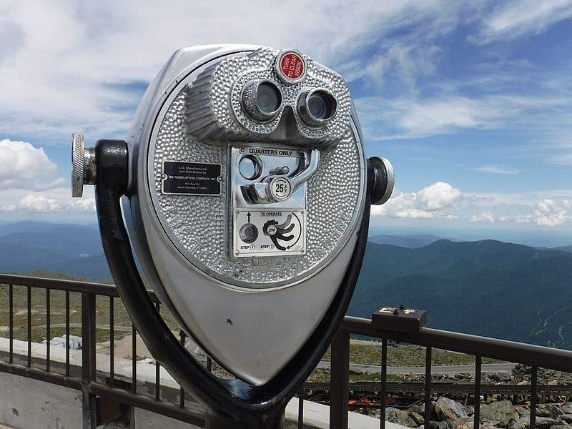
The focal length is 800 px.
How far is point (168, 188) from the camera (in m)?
1.39
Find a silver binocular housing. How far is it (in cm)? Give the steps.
Pixel: (246, 196)
Edge pixels: (243, 45), (252, 382)
Apparent size = sqrt((252 - 243)**2 + (382 - 45)**2) = 337 px
Physical size ~ 59.9 cm
Depth = focal length * physical size / apparent size = 800 * 59.9 / 337 = 142.2 cm
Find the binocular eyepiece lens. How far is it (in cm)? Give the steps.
Pixel: (262, 100)
Edge pixels: (251, 81), (272, 119)
Apparent size = sqrt((272 - 251)**2 + (119 - 81)**2) = 43 px
Physical size ~ 7.6 cm
Depth = focal length * physical size / apparent size = 800 * 7.6 / 43 = 141.4 cm
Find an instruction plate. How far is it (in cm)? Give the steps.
Pixel: (269, 232)
Edge pixels: (232, 233), (305, 232)
Apparent size = sqrt((305 - 232)**2 + (233 - 232)**2) = 73 px
Physical size ~ 13.1 cm
Depth = focal length * physical size / apparent size = 800 * 13.1 / 73 = 143.6 cm
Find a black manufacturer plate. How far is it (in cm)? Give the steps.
Pixel: (191, 179)
Edge pixels: (162, 177), (222, 179)
Apparent size = sqrt((222 - 162)**2 + (179 - 177)**2) = 60 px
Physical size ~ 10.3 cm
Depth = focal length * physical size / apparent size = 800 * 10.3 / 60 = 137.3 cm
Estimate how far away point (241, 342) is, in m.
1.44
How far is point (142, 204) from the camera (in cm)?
138.1
